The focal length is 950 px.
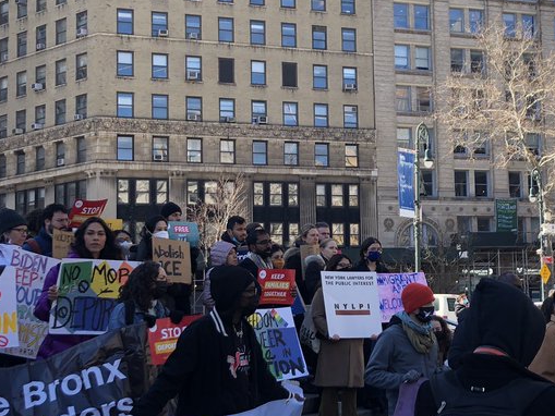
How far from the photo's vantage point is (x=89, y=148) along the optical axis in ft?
216

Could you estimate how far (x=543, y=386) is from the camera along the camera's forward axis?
3.31 meters

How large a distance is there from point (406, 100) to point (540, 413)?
68043mm

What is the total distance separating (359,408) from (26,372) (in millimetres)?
5571

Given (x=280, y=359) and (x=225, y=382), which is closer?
(x=225, y=382)

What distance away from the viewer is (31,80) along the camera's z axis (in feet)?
233

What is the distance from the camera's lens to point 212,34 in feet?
223

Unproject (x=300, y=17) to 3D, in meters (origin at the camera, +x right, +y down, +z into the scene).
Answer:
(1.73, -13.94, 69.63)

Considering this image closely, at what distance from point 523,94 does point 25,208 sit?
41437 mm

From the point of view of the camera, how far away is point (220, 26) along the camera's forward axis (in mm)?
68328

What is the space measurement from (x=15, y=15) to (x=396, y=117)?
29242 millimetres

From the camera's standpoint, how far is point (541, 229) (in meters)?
37.4

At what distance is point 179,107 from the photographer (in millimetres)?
67009

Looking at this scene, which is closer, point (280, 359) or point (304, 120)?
point (280, 359)

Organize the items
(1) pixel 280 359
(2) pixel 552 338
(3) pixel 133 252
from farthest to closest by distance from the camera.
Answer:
(3) pixel 133 252 > (1) pixel 280 359 > (2) pixel 552 338

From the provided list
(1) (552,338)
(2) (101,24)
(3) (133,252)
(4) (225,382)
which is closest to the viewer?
(4) (225,382)

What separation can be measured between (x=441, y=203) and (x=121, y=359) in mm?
62304

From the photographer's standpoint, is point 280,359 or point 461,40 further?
point 461,40

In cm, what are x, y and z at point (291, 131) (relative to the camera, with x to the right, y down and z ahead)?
(108, -553, 6845)

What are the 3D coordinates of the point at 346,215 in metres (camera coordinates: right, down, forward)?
(5.05, 0.52, 69.06)

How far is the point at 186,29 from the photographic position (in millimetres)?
67775

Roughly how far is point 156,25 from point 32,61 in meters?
10.2

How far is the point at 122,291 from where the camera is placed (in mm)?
8400
